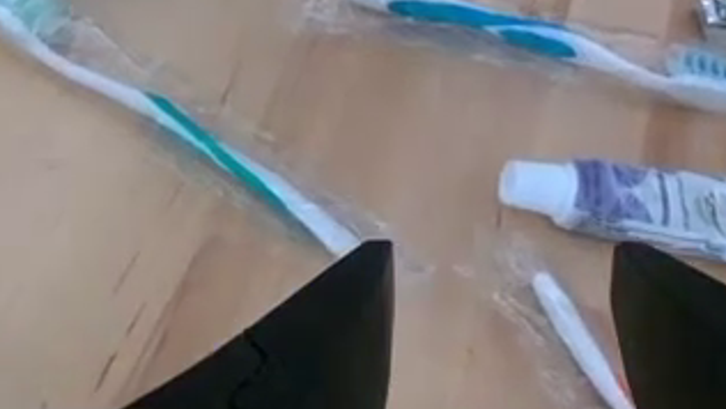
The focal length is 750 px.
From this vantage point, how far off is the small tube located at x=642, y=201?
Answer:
Close to 245 millimetres.
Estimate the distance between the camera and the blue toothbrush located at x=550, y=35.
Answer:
273 millimetres or so.
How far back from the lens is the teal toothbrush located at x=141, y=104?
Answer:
Close to 242 millimetres.
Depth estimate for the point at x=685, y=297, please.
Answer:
81 millimetres.
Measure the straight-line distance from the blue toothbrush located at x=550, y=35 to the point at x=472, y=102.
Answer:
I get 41 millimetres.
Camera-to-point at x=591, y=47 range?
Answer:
It's 275 millimetres away.
